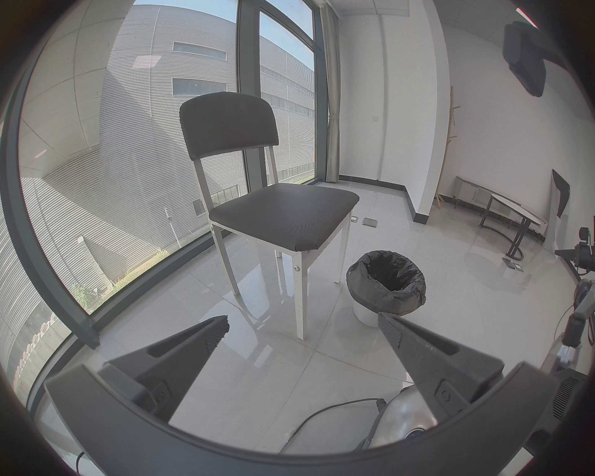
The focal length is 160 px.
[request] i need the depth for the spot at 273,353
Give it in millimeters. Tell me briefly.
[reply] The depth of the spot at 273,353 is 484 mm.
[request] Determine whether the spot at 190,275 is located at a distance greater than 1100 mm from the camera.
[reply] no
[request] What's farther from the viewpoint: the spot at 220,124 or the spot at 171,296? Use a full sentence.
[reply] Measured from the camera, the farther of the spot at 220,124 and the spot at 171,296 is the spot at 171,296.
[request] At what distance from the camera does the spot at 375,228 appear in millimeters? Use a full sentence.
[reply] The spot at 375,228 lies at roughly 1219 mm from the camera.
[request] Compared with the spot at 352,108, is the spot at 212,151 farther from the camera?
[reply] no
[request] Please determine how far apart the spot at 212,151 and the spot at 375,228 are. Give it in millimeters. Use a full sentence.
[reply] Going straight from the spot at 212,151 to the spot at 375,228 covers 1214 mm.
